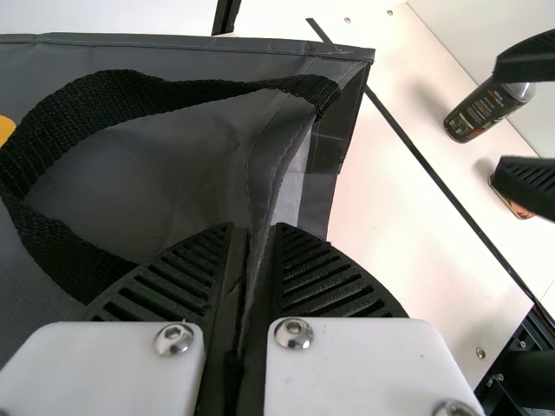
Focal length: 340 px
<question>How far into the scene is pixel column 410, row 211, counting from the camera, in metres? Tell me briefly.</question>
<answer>Looks like 0.491 m.</answer>
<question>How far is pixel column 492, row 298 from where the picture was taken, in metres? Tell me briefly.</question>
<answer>Depth: 0.476 m.</answer>
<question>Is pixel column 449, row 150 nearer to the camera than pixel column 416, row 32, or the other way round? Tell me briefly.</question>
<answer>Pixel column 449, row 150 is nearer the lens.</answer>
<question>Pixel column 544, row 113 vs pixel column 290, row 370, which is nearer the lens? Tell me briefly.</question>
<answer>Going with pixel column 290, row 370.</answer>
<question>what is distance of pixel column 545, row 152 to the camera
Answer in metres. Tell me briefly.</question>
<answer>It's about 0.666 m away.</answer>
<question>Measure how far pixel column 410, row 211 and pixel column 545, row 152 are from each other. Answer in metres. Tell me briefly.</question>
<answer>0.400 m or so.</answer>
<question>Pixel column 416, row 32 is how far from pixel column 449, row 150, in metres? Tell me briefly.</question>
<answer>I get 0.303 m.</answer>
